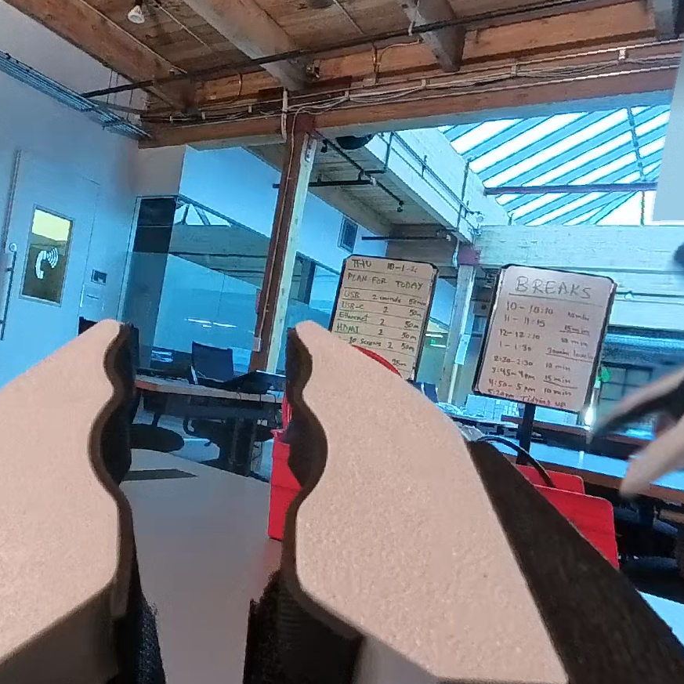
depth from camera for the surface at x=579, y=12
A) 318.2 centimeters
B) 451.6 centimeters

B

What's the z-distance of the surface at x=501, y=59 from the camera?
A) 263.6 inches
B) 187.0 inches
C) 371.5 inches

B

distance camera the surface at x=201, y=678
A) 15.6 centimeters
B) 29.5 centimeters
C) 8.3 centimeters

B

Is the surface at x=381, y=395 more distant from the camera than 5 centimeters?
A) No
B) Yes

B

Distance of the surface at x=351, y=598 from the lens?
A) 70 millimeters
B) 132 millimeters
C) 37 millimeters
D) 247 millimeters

A

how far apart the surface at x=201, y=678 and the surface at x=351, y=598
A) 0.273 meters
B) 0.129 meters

A

